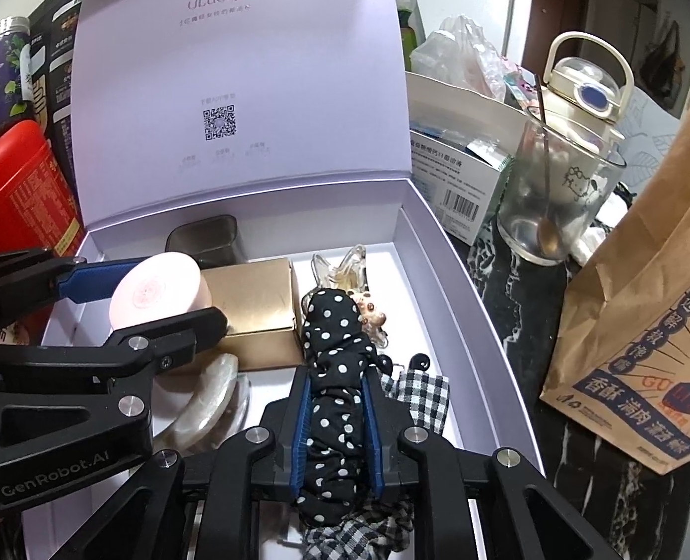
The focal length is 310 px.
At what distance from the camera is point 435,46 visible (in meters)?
0.20

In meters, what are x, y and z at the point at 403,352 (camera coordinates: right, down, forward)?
(0.032, 0.040, 0.163)

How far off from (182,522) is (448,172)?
0.23 m

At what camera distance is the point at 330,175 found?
0.562ft

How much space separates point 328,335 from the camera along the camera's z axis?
0.385ft

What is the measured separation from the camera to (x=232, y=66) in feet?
0.44

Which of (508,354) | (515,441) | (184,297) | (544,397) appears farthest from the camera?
(508,354)

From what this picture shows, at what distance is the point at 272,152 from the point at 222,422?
5.82 inches

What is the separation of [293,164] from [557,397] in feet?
0.65

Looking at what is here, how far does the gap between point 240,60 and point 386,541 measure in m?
0.23

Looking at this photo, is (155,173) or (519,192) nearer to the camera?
(155,173)

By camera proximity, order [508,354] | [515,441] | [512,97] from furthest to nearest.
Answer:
[512,97] → [508,354] → [515,441]

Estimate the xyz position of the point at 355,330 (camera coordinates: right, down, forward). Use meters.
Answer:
(0.004, 0.020, 0.120)

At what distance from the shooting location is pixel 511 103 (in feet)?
1.27

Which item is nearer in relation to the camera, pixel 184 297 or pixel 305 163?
pixel 184 297

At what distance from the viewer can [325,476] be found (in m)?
0.08

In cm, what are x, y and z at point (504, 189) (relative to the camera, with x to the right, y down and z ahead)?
(12.6, -7.3, 21.2)

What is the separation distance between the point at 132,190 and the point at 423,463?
202 mm

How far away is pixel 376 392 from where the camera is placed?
0.10 meters

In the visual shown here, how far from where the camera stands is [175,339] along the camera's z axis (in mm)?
94

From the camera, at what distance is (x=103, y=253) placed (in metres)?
0.17

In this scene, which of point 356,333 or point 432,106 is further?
point 432,106

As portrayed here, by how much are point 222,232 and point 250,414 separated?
0.10 metres
